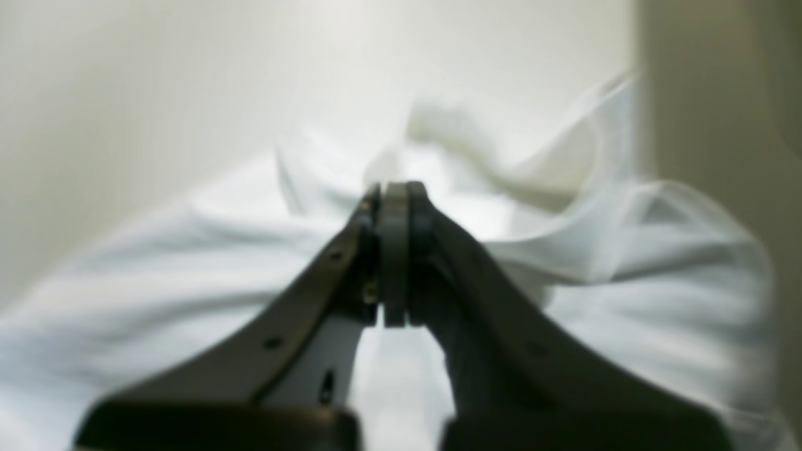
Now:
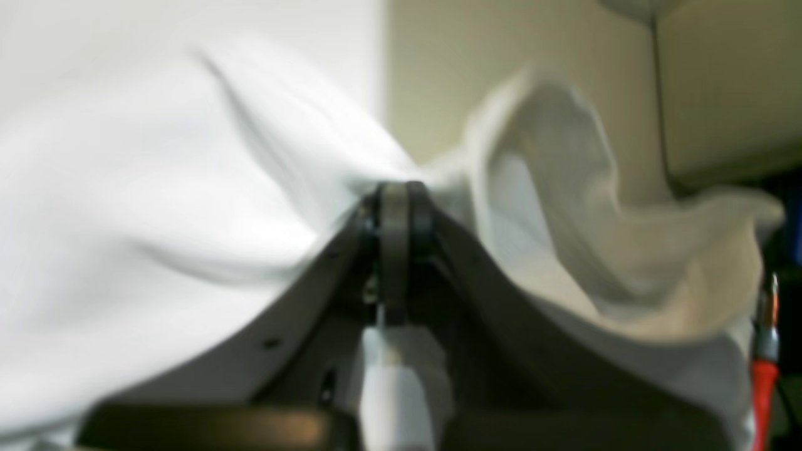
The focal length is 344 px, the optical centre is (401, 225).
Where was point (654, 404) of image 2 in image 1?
on the gripper
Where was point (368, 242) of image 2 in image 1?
on the gripper
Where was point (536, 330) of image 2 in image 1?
on the gripper
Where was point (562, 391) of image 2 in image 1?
on the gripper
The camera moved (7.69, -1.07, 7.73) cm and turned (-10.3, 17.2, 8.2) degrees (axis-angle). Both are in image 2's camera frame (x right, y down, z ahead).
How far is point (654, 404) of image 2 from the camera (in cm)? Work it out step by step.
Match in image 1: it moves with the camera, so can't triangulate
Depth ≈ 4.7 cm
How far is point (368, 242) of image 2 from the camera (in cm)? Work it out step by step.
Match in image 1: it moves with the camera, so can't triangulate
Depth ≈ 9.2 cm
